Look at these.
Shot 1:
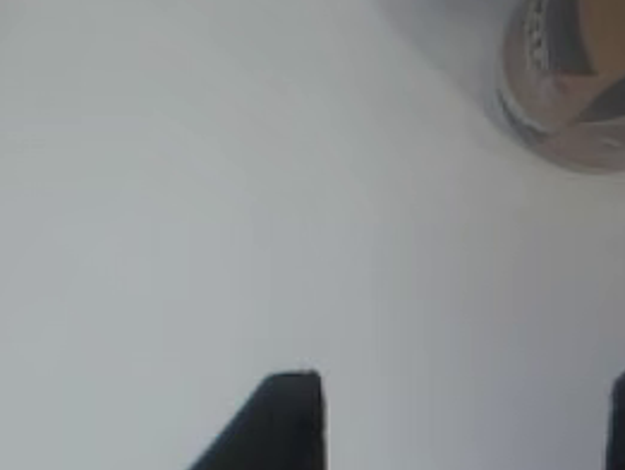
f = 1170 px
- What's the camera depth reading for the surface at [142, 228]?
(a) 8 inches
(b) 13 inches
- b
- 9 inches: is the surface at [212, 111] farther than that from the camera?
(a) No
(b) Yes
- b
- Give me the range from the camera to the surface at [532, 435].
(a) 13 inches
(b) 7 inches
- a
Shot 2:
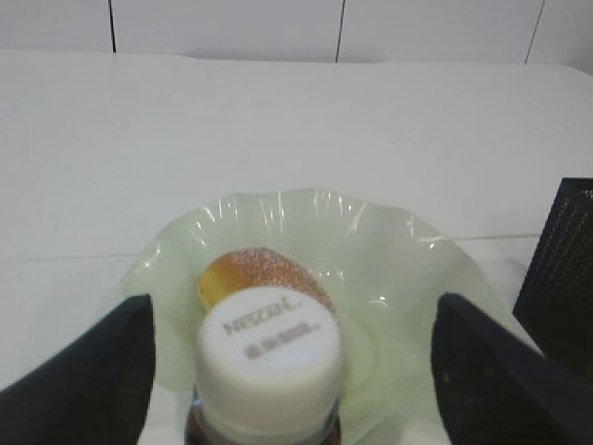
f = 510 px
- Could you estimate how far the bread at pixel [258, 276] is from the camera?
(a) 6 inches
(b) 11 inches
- b
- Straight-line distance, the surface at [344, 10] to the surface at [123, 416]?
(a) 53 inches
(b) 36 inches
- b
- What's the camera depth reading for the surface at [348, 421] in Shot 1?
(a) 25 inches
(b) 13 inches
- b
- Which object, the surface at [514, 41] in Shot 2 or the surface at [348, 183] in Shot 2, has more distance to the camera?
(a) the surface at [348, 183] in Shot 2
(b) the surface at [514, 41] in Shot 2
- b
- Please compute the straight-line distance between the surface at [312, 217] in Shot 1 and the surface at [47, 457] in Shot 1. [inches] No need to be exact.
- 4 inches
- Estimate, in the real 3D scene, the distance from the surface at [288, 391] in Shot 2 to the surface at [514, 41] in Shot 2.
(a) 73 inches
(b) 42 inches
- b
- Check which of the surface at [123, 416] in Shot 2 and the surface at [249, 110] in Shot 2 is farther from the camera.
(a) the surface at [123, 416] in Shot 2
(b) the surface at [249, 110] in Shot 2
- b
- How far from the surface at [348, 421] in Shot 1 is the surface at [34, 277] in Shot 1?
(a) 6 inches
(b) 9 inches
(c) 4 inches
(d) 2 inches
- c
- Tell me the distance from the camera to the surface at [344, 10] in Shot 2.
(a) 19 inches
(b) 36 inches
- b
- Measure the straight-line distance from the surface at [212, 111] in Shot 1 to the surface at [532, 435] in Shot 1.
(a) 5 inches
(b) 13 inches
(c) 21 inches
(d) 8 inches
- a
